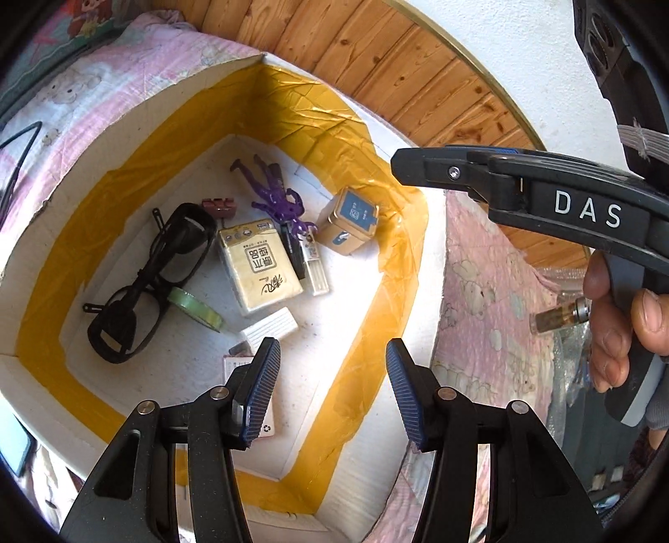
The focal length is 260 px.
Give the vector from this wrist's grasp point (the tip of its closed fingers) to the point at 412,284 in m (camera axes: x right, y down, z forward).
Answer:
(0.065, -0.029, 0.067)

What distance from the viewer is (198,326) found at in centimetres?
19.0

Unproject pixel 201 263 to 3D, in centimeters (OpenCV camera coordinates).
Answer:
(-11.2, -1.2, 20.5)

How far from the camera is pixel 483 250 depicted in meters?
0.47

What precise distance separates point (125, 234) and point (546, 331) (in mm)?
850

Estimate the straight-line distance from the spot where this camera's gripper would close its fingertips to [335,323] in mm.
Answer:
125

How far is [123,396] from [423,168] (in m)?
0.25

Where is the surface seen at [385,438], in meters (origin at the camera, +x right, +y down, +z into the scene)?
(0.032, 0.095, 0.127)

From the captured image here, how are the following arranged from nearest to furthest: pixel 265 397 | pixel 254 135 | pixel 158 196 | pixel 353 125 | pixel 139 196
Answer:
1. pixel 265 397
2. pixel 139 196
3. pixel 158 196
4. pixel 353 125
5. pixel 254 135

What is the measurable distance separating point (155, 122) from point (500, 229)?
0.73 meters

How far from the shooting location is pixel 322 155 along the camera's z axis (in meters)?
0.25

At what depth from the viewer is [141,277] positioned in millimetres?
154

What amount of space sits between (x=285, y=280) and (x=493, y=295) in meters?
0.43

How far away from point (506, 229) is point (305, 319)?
626 millimetres

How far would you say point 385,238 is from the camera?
28.8 cm

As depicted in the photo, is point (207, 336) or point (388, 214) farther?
point (388, 214)

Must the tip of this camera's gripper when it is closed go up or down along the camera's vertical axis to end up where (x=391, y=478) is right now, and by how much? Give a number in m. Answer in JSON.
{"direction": "down", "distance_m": 0.073}

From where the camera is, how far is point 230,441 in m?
0.06

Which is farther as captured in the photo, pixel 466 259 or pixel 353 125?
pixel 466 259

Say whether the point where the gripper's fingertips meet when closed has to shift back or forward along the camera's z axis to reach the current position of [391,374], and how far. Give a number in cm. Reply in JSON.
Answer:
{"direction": "back", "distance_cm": 2.5}

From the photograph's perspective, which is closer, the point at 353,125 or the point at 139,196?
the point at 139,196

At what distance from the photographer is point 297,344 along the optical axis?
0.23 m

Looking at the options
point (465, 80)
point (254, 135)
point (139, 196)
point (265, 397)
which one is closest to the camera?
point (265, 397)

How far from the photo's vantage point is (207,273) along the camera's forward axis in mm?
206

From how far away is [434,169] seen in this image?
9.5 cm

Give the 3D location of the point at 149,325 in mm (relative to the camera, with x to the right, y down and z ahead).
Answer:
(-145, 39, 167)

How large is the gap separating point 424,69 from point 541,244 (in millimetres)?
585
